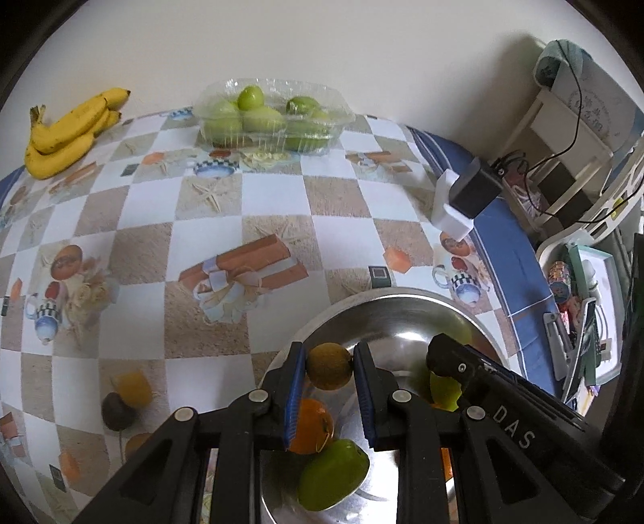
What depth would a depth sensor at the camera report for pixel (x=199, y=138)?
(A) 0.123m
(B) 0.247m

B

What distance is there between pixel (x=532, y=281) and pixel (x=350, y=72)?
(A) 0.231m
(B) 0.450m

B

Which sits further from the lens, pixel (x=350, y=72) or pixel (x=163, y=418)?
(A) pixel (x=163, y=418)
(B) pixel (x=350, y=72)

B

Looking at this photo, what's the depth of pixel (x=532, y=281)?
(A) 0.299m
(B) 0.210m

A

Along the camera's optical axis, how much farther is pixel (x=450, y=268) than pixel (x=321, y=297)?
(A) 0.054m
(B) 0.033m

A

